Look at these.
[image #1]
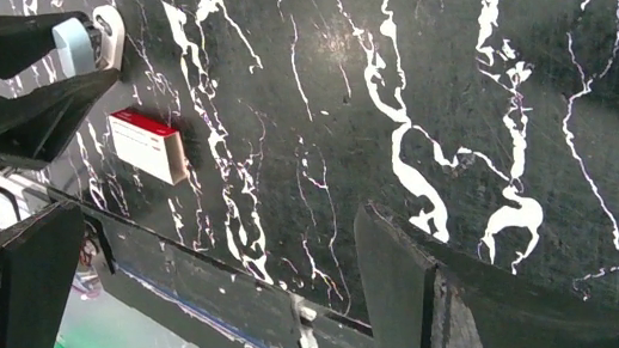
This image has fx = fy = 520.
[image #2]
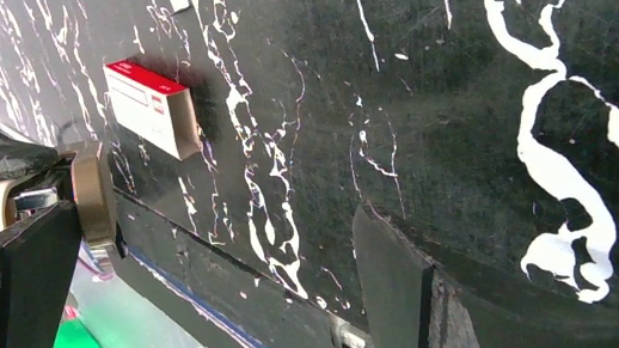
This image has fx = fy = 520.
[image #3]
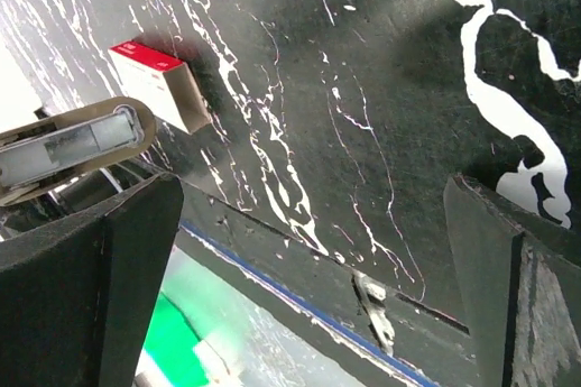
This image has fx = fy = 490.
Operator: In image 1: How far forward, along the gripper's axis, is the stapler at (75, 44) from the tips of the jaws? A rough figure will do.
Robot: 0.18m
